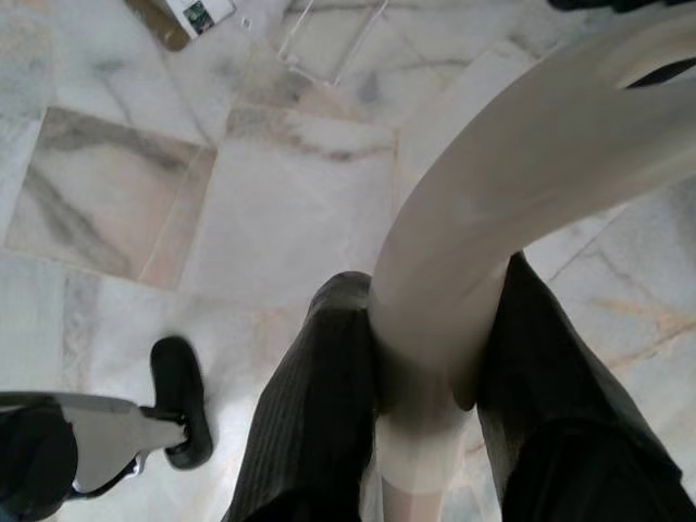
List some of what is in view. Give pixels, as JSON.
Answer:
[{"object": "white box", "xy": [197, 14]}, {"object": "curved cream handle", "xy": [512, 163]}]

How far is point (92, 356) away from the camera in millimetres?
687

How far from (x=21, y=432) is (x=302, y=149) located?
0.50 meters

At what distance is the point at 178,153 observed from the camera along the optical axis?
70.2 cm

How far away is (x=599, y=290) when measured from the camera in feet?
2.20

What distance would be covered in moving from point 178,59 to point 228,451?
2.052ft

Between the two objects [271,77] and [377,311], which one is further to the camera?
[271,77]

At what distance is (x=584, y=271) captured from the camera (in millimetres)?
674

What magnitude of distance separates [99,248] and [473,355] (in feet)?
2.48

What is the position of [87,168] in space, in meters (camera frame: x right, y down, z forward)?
(-0.423, -0.142, 0.710)

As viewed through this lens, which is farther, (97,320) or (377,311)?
(97,320)

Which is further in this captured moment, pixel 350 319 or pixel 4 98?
pixel 4 98

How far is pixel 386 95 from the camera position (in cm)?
69.2

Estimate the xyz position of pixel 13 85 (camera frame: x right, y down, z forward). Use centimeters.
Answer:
(-55.6, -28.2, 73.0)

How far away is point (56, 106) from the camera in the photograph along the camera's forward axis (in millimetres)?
721

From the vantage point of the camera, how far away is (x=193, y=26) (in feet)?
2.28

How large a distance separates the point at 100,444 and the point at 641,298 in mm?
736

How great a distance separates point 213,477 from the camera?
2.187 ft
